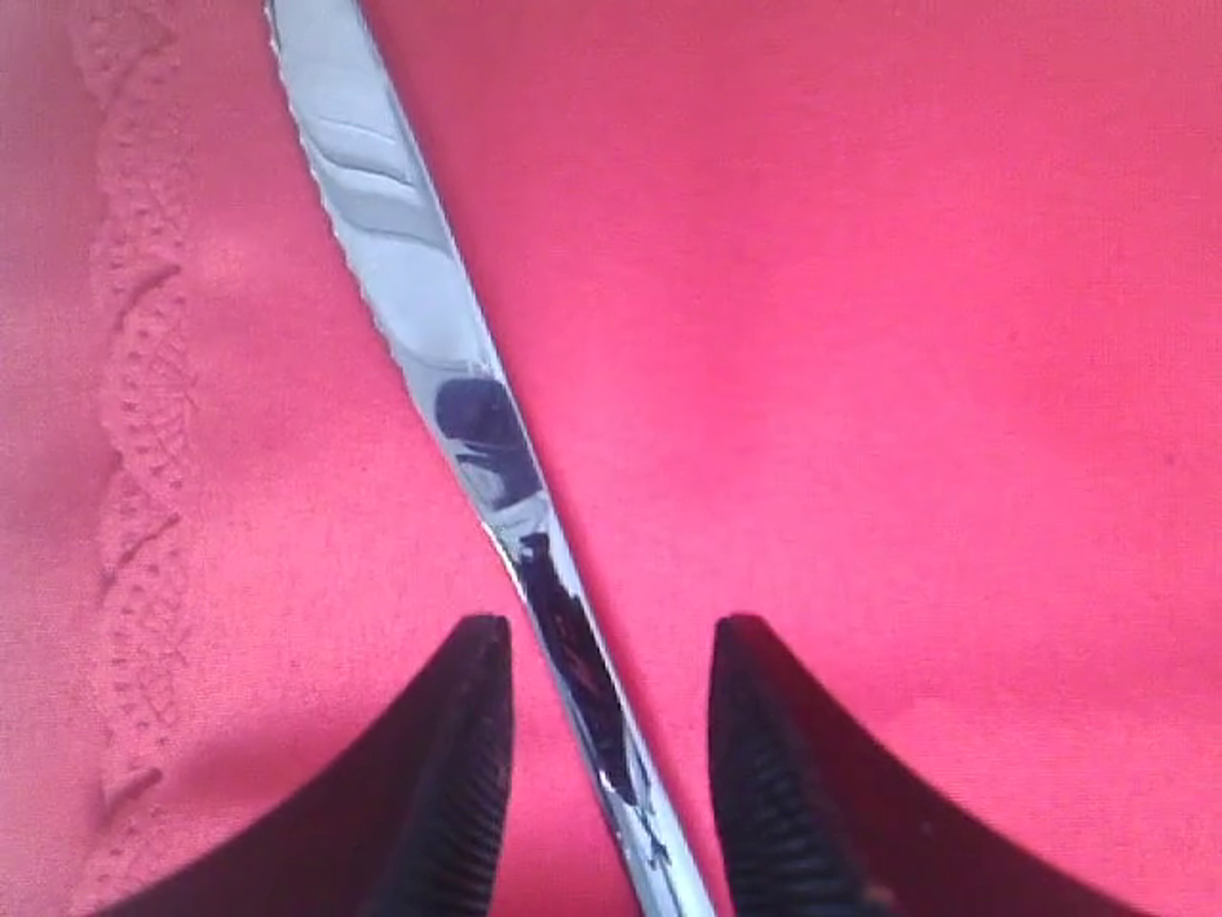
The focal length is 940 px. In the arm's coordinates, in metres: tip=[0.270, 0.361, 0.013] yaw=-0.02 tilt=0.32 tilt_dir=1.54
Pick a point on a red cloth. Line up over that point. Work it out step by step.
Red cloth: at (850, 281)
Where the gripper would land: (612, 629)
Gap right in the image: about 0.037 m
Gap up in the image: about 0.056 m
Image right, in the arm's axes = (cos(yaw), sin(yaw)) = (cos(-0.02), sin(-0.02)) = (1.000, -0.020)
Image up, in the arm's axes = (-sin(yaw), cos(yaw)) = (0.020, 1.000)
Move = gap right * image right + gap up * image up = 0.037 * (1.000, -0.020) + 0.056 * (0.020, 1.000) = (0.038, 0.055) m
Target = tip + move = (0.270, 0.361) + (0.038, 0.055) = (0.308, 0.416) m
Distance to move = sqrt(0.038^2 + 0.055^2) = 0.067 m
Lined up before the move (within 0.02 m)? 0.067 >= 0.02, so no
